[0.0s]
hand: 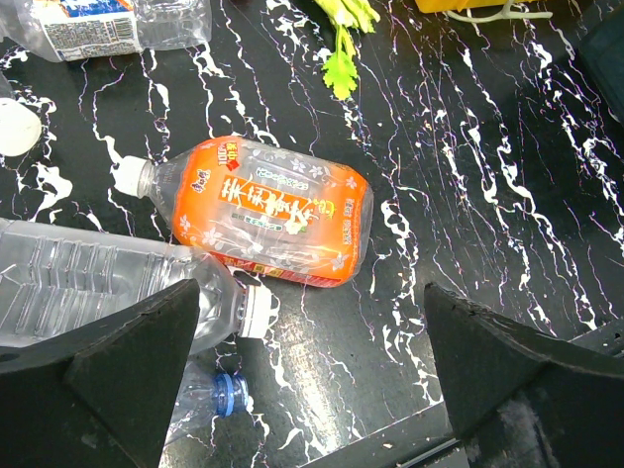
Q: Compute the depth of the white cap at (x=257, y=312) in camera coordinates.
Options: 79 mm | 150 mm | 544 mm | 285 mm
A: 285 mm
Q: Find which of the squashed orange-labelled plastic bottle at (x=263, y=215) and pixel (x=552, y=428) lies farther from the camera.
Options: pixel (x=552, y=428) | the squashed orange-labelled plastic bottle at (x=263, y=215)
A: the squashed orange-labelled plastic bottle at (x=263, y=215)
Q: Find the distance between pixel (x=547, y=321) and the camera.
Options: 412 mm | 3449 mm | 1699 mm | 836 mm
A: 412 mm
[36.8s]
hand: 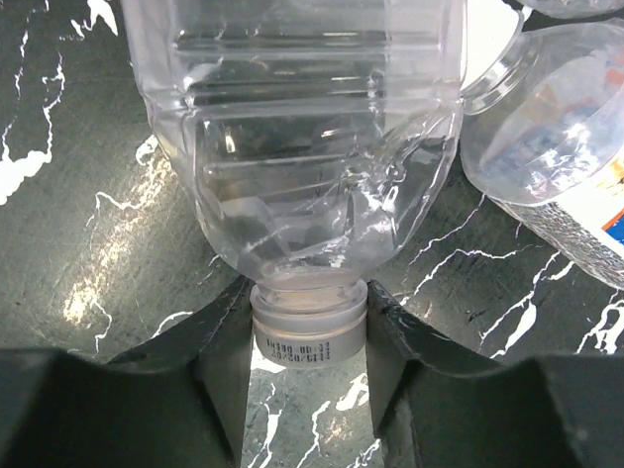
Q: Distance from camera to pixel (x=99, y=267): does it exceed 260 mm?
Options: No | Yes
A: No
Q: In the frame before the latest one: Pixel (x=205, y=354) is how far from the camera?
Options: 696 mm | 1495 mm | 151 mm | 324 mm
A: 324 mm
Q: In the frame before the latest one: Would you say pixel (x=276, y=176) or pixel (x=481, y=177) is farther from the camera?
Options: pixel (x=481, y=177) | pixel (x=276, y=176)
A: pixel (x=481, y=177)
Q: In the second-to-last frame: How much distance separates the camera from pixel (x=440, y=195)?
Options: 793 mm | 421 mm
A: 421 mm
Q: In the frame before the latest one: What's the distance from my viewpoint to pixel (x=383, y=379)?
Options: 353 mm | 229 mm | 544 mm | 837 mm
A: 353 mm
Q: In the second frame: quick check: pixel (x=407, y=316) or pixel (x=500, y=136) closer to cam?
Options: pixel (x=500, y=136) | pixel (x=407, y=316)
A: pixel (x=407, y=316)
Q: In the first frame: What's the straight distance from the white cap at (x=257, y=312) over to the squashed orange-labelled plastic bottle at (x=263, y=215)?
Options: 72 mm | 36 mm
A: 72 mm
